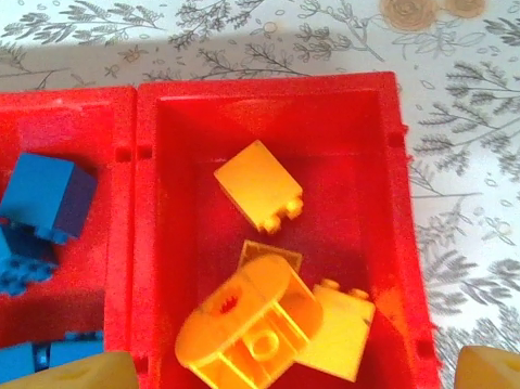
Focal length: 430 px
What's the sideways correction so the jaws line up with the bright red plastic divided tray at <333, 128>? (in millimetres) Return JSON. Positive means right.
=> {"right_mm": 23}
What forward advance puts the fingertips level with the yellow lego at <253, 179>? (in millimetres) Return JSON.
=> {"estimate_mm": 145}
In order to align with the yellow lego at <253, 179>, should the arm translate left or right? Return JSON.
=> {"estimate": "left"}
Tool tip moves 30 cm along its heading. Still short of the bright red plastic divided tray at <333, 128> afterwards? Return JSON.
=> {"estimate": false}
